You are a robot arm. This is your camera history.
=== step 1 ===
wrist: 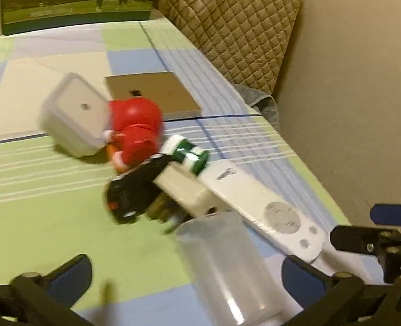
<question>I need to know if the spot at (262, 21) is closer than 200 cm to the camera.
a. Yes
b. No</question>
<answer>a.</answer>
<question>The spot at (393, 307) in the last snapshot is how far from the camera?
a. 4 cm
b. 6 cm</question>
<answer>b.</answer>
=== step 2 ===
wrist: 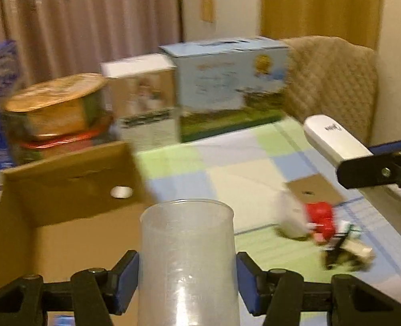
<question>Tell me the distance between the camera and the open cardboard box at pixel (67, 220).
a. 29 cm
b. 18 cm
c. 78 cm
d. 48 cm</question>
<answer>d.</answer>
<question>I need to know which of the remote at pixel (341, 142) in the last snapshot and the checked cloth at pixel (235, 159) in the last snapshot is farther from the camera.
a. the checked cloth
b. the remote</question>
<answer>a.</answer>
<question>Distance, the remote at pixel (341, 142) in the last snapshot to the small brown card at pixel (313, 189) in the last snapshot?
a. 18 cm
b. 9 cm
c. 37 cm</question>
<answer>c.</answer>
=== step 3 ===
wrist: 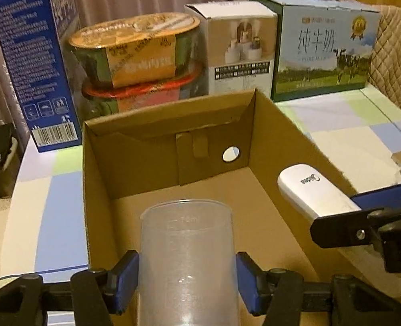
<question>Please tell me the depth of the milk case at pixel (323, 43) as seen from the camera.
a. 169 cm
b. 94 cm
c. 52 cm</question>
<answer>c.</answer>
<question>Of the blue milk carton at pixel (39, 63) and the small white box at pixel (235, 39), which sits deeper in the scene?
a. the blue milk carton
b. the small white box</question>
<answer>b.</answer>
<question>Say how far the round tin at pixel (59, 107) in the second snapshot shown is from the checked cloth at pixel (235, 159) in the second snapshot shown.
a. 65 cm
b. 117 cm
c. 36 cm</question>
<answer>c.</answer>
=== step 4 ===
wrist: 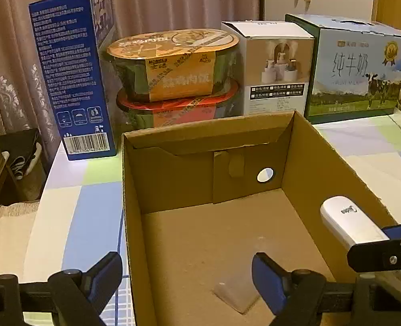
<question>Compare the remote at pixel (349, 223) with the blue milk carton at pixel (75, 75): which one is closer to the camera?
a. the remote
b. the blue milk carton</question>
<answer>a.</answer>
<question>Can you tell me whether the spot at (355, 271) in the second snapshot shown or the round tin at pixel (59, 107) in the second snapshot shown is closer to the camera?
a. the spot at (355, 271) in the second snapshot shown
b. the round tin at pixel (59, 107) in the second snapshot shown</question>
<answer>a.</answer>
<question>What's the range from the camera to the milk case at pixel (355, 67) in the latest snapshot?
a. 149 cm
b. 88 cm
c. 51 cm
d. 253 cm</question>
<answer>c.</answer>
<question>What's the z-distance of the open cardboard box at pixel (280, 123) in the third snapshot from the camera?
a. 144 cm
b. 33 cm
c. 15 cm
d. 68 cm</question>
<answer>b.</answer>
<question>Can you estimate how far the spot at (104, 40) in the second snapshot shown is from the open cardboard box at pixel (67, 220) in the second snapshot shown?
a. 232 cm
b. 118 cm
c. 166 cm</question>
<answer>b.</answer>
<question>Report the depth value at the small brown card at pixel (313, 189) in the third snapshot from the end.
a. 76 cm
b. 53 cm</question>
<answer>b.</answer>
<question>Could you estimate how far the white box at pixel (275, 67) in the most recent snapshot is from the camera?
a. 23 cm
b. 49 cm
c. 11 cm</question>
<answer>b.</answer>
